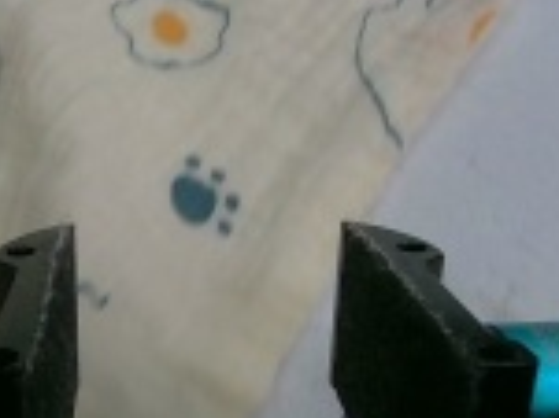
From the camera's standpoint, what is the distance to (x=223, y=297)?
15.1 centimetres

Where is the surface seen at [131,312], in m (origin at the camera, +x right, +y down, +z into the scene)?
(-0.027, 0.019, 0.144)

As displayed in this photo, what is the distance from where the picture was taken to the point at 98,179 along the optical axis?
160mm

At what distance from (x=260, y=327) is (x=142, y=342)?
22mm

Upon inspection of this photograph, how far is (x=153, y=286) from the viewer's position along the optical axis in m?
0.148

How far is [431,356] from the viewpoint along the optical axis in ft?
0.274

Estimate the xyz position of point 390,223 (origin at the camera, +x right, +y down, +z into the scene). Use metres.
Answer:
(0.021, 0.003, 0.169)

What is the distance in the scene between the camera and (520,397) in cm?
7.6

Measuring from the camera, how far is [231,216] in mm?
162

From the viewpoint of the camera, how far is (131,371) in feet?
0.451

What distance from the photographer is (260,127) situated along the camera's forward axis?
17.8 centimetres

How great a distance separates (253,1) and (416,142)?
0.054 metres

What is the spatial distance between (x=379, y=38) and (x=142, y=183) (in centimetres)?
7.3

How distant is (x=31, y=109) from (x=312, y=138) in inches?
2.39

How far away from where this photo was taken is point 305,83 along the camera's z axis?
0.618ft

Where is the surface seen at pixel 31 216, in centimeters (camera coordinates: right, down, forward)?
(-4.8, 0.1, 15.2)
